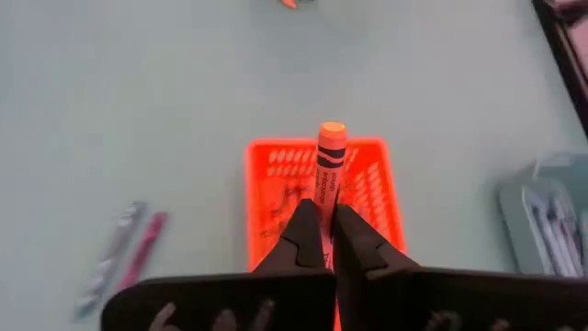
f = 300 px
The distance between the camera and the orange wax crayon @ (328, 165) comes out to 92 millimetres.
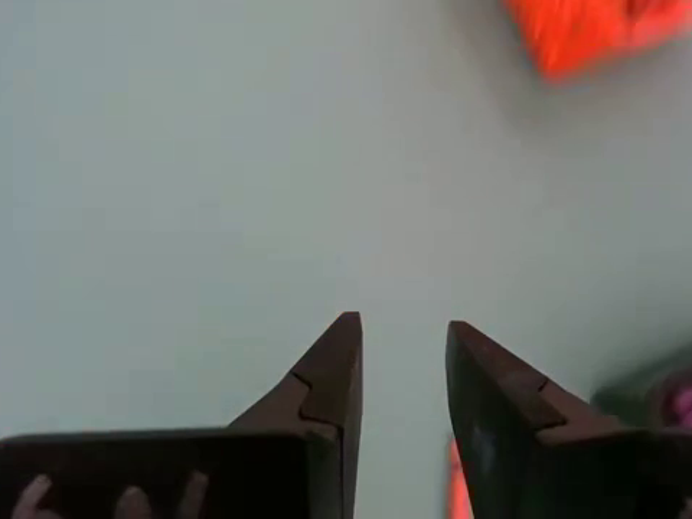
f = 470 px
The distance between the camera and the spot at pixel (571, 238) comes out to 218 millimetres.
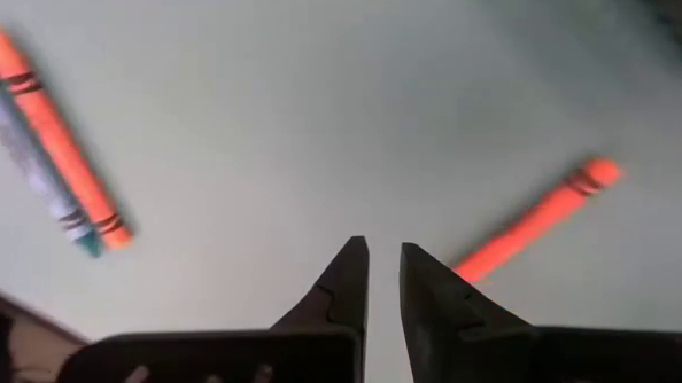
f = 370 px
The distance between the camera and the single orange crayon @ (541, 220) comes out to 135 millimetres.
